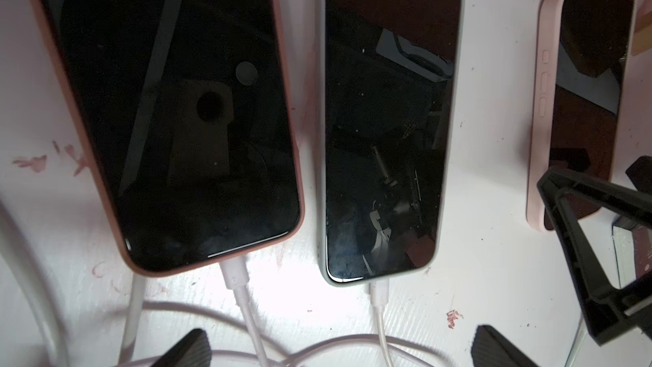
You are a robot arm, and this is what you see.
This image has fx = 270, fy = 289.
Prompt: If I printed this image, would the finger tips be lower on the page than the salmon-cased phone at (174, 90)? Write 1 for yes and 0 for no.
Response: 1

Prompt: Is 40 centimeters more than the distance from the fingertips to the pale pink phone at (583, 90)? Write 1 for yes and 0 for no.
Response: 1

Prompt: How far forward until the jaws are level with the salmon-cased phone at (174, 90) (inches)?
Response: 1.7 inches

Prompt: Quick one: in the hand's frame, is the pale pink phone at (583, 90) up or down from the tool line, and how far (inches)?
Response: 2.3 inches up

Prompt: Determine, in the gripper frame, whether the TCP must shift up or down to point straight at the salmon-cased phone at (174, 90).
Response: up

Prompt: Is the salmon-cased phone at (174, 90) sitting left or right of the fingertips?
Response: left

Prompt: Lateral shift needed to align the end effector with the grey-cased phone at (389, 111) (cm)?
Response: 2.4 centimeters to the right

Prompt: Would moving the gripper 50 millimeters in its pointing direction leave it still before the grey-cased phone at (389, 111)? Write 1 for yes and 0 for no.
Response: 1

